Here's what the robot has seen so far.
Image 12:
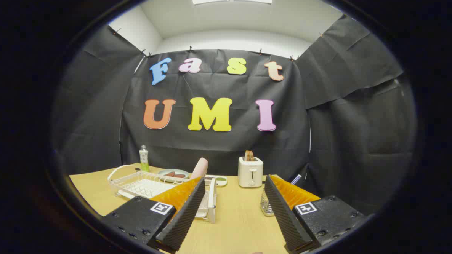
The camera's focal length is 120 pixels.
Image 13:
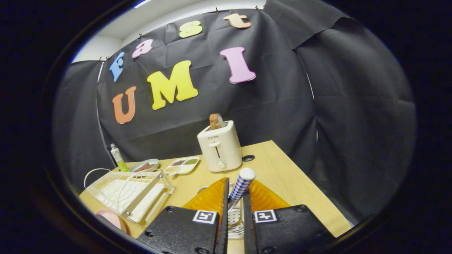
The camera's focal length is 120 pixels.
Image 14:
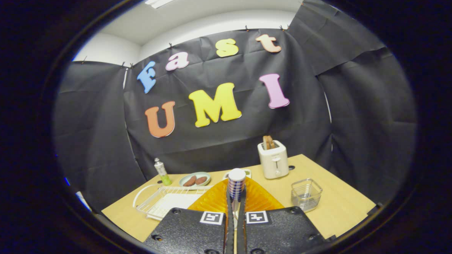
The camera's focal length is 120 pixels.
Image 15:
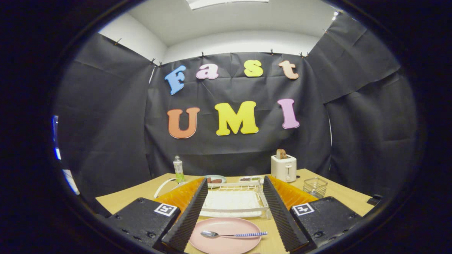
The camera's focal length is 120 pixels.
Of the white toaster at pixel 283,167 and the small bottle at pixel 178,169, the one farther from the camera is the small bottle.
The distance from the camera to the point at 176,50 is 55.0 in.
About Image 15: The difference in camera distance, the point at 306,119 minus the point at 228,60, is -6.9 in.
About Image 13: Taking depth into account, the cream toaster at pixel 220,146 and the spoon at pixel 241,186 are 11.8 in apart.
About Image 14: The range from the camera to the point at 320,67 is 25.1 in.
